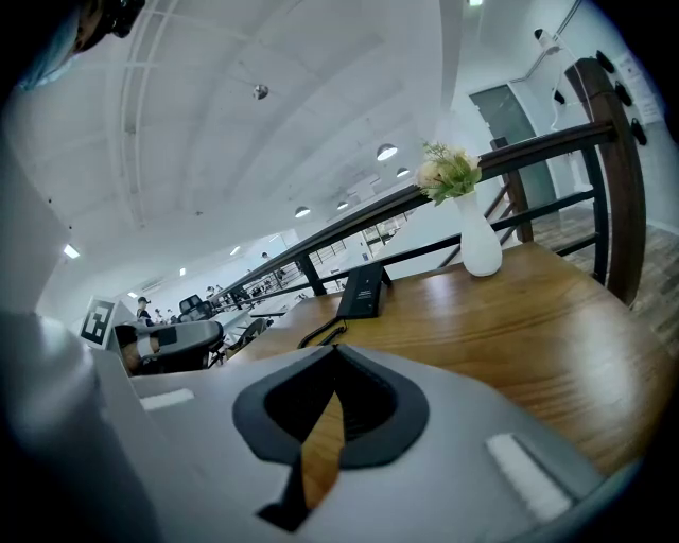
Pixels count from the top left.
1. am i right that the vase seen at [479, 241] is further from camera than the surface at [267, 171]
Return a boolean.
false
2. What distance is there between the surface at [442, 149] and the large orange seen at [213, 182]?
I can't find the large orange in this picture.
